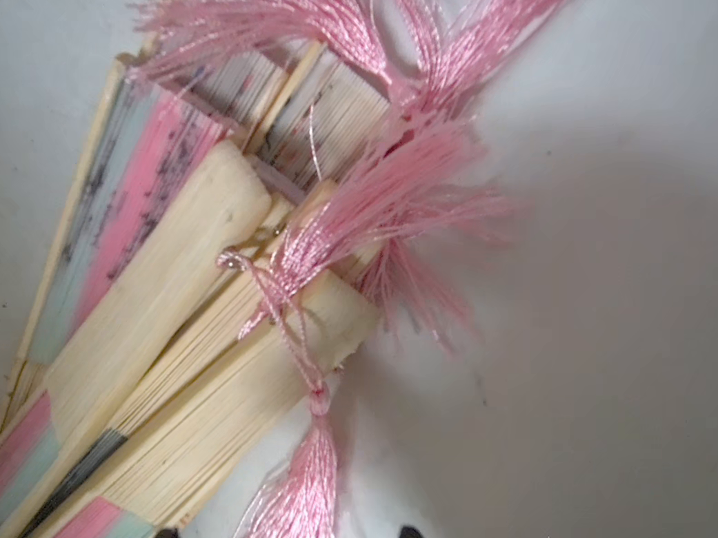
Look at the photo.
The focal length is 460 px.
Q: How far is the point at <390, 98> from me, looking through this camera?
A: roughly 120 millimetres
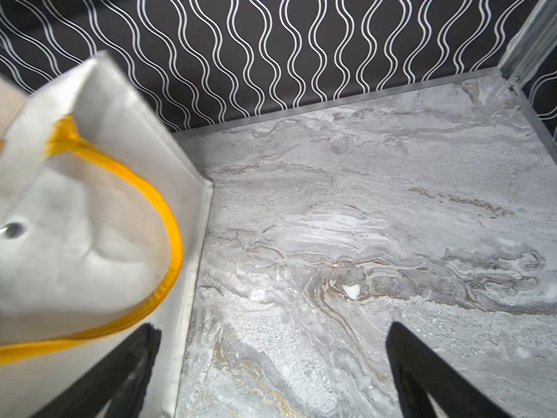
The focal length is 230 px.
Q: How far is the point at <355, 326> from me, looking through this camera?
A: roughly 296 millimetres
